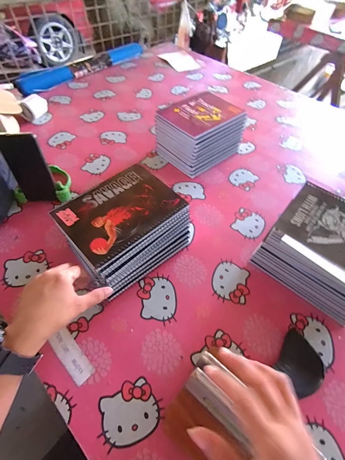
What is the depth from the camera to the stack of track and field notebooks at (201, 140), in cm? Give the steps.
Edge pixels: (155, 127), (244, 127)
Real span across the line of sight ≈ 25.3 cm
Span in the image = 244 - 155 = 89 px
Focal length ≈ 240 px
Distance = focal length * real span / span in the image = 240 * 25.3 / 89 = 68.2 cm
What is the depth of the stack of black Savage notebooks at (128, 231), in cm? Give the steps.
Edge pixels: (85, 269), (186, 201)
Real span across the line of sight ≈ 23.6 cm
Span in the image = sqrt((186 - 85)^2 + (269 - 201)^2) = 122 px
Distance = focal length * real span / span in the image = 240 * 23.6 / 122 = 46.4 cm
